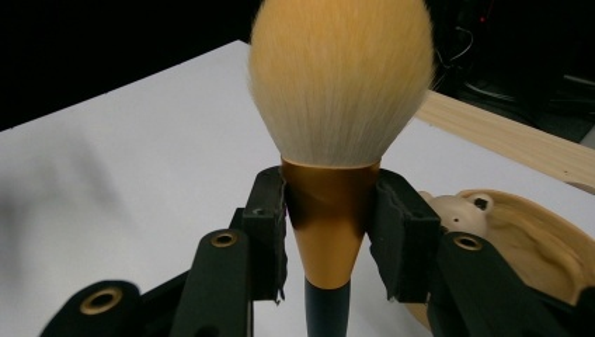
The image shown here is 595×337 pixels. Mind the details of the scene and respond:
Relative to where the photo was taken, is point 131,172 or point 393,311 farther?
point 131,172

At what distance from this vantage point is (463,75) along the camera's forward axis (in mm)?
1420

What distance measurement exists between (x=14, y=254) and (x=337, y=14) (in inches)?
13.70

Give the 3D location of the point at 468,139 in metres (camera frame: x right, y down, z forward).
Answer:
(0.191, -0.032, 0.340)

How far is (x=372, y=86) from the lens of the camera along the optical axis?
0.224ft

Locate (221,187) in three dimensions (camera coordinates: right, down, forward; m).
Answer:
(-0.076, 0.019, 0.304)

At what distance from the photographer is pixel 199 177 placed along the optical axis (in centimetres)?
31.7

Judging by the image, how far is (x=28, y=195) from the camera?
32.1 cm

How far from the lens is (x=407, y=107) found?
7.5cm

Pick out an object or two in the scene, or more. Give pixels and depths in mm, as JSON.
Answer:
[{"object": "makeup brush", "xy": [340, 84], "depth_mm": 68}]

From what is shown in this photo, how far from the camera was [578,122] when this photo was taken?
129.7 centimetres

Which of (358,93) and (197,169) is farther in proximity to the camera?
(197,169)

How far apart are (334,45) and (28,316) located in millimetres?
299

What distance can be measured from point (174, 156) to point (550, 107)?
1.644m

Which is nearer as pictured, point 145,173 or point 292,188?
point 292,188

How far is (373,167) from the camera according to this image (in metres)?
0.085

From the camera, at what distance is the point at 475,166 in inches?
11.29

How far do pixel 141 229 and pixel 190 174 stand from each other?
0.072 metres
